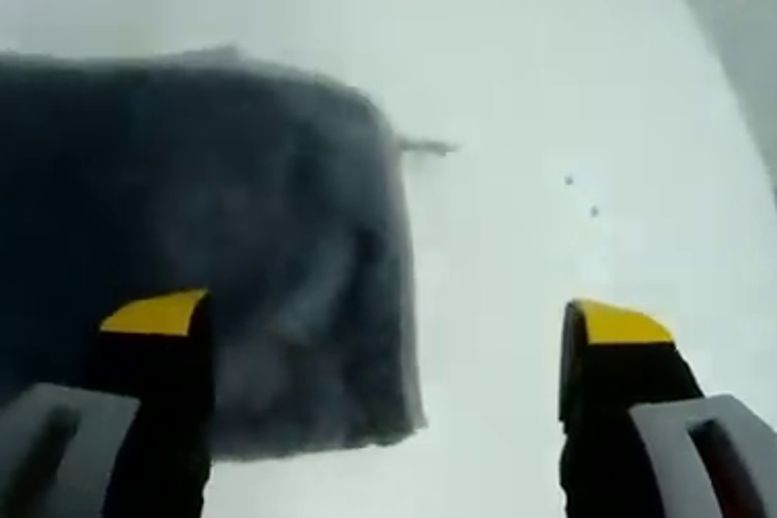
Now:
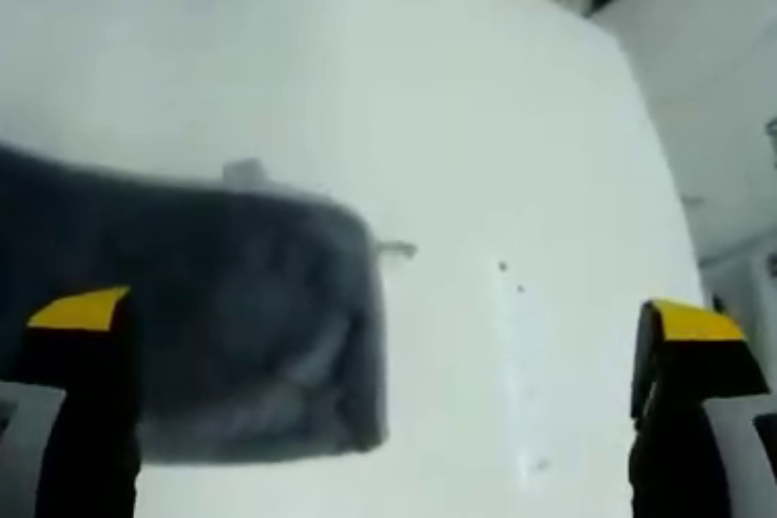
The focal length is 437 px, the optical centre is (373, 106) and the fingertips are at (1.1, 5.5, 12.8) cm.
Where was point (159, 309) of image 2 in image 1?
[112, 227]
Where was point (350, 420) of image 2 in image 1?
[365, 397]
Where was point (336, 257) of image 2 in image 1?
[330, 145]
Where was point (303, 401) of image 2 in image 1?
[291, 368]
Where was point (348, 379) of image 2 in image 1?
[358, 333]
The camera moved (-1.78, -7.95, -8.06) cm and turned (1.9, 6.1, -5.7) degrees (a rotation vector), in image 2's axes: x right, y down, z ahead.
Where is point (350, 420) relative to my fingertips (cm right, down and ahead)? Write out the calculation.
Match in image 1: (365, 397)
Lens distortion: large, but it has little effect on this depth
Without the rotation = (365, 397) rotated by (-1.9, -6.1, 5.7) degrees = (287, 417)
Shift in x = 287 - 350 = -63 px
Pixels from centre = 287 - 373 = -86 px
Depth = (focal length * move right - pixels from centre * move ahead) / shift = (437 * (-1.78) - (-86) * (-8.06)) / (-63) = (-777.86 - 693.16) / (-63) = -1471.02 / (-63) = 23.3 cm
Right of the camera ≈ -1.5 cm
Down from the camera ≈ 20.7 cm
From the fingertips = (right, down, depth) - fingertips = (-1.5, 20.7, 23.3) - (1.1, 5.5, 12.8) = (-2.6, 15.2, 10.5) cm
Would closing now pinch that exact spot? no
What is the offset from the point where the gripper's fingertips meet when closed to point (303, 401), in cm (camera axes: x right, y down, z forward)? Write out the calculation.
Match in image 1: (291, 368)
Lens distortion: large, but it has little effect on this depth
Without the rotation = (291, 368) rotated by (-1.9, -6.1, 5.7) degrees = (211, 384)
Shift in x = 211 - 303 = -92 px
Pixels from centre = 211 - 373 = -162 px
Depth = (focal length * move right - pixels from centre * move ahead) / shift = (437 * (-1.78) - (-162) * (-8.06)) / (-92) = (-777.86 - 1305.72) / (-92) = -2083.58 / (-92) = 22.6 cm
Right of the camera ≈ -4.5 cm
Down from the camera ≈ 18.6 cm
From the fingertips = (right, down, depth) - fingertips = (-4.5, 18.6, 22.6) - (1.1, 5.5, 12.8) = (-5.6, 13.1, 9.8) cm
Would closing now pinch that exact spot? no
